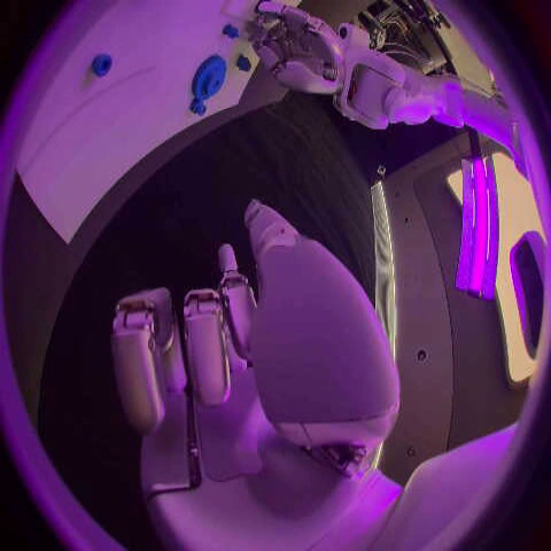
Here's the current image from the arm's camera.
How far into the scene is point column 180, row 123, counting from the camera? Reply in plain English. Seen from the camera, point column 180, row 123 lies at a depth of 17.3 cm.
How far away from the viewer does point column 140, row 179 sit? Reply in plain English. Relative to the camera, point column 140, row 179 sits at a depth of 18.3 cm.
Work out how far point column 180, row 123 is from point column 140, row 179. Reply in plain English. The distance from point column 180, row 123 to point column 140, row 179 is 9.8 cm.
